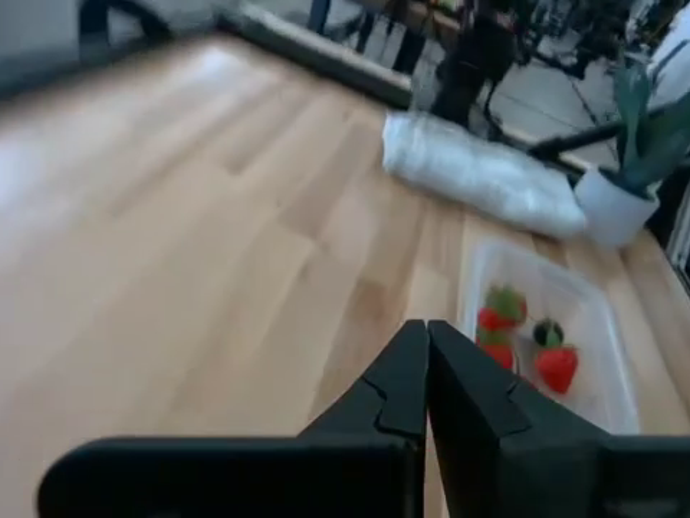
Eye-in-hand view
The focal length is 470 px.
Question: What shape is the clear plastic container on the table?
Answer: Rectangular with rounded corners

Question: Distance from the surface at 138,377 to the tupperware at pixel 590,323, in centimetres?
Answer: Around 33.4 cm

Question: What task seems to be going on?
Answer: The robot seems to be picking up strawberries from a container or placing them into it.

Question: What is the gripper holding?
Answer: Nothing that can be seen

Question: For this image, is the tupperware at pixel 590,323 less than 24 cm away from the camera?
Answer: No

